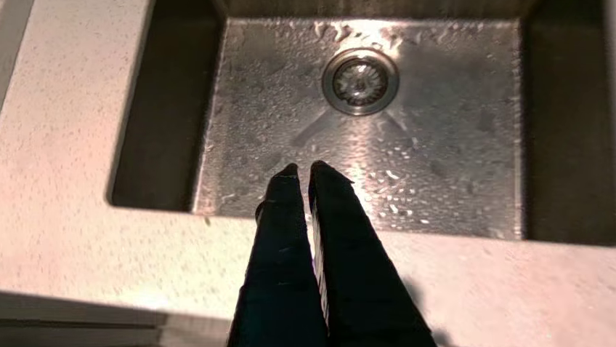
Q1. How much extra depth does the spot at 115,331 have over the spot at 227,0? Give it in cm.
A1. 24.2

Q2. Are the camera and the spot at 338,118 separated by more than 130 cm? Yes or no?
A2. no

Q3. What is the distance between the camera and the spot at 377,211? Give it in cm.
A3. 65.3

Q4. Depth-wise, which is further back, the spot at 360,62 or the spot at 467,328?
A4. spot at 360,62

Q5. How far does the camera sit from the spot at 405,14? Give it in cm.
A5. 72.9

